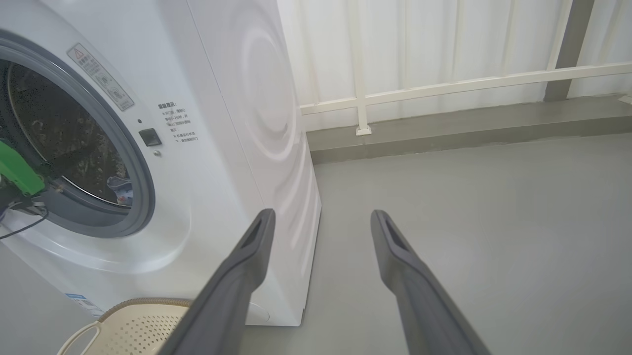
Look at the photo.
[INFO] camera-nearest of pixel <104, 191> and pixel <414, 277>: pixel <414, 277>
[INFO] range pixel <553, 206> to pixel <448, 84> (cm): 67
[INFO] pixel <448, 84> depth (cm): 108
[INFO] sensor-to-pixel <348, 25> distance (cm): 99
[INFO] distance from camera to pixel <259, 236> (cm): 9
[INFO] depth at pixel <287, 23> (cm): 101
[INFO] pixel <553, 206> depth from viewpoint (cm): 70
